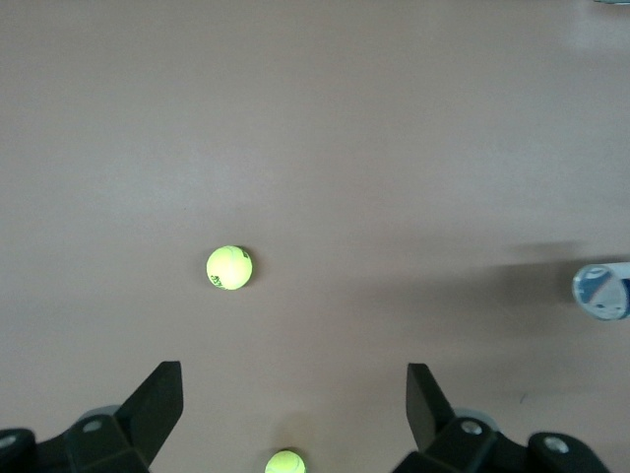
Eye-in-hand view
How far apart, point to point, are the spot at (229, 70) and the spot at (91, 185) (m)? Answer in JSON. -> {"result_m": 0.288}
What's the depth to the spot at (91, 185) (m)? Answer in JSON. -> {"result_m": 0.608}
depth from camera for the spot at (504, 357)
I need it in m. Answer in JSON. -> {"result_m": 0.650}
The spot at (504, 357) from the spot at (523, 150), distance (m)? Answer in JSON. -> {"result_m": 0.348}
How far is the spot at (229, 70) from where the picture was taken (m)? Answer in JSON. -> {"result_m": 0.594}
